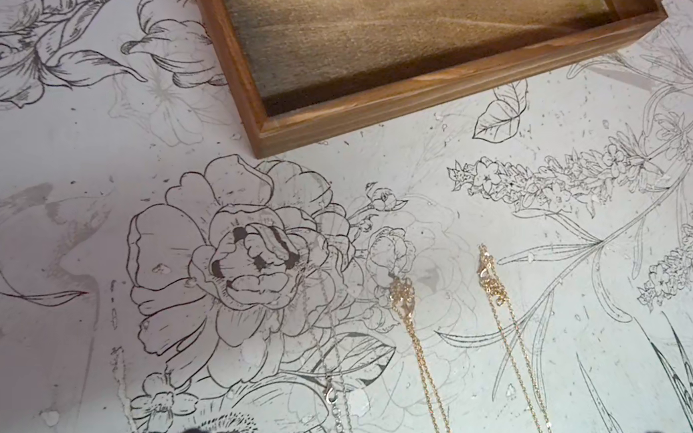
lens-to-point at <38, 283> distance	223 millimeters
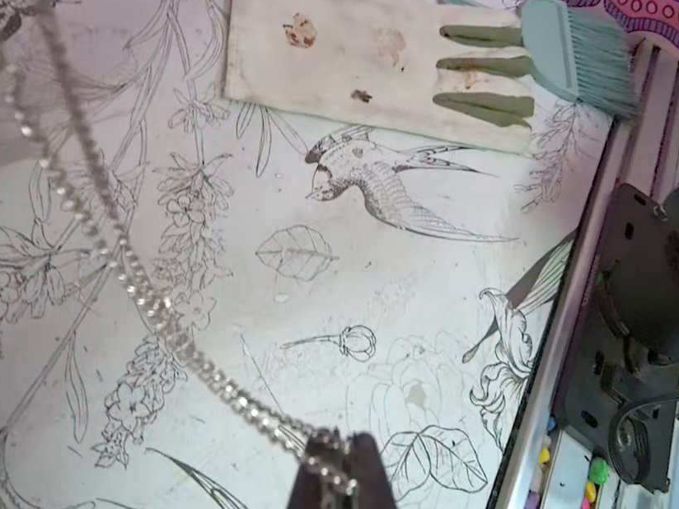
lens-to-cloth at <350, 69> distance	404 millimeters
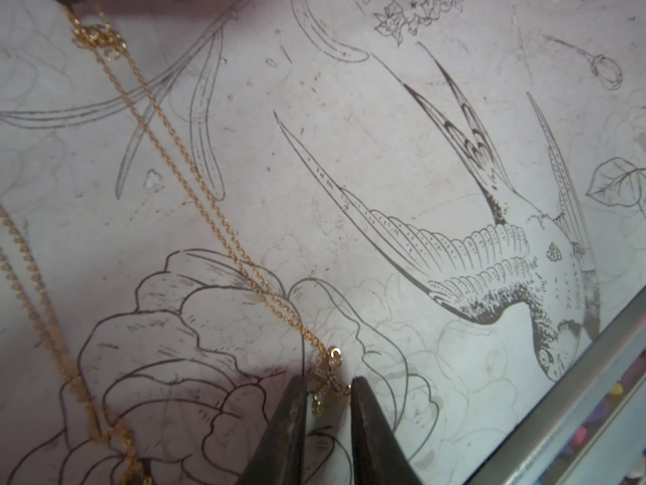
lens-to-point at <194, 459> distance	93 millimeters
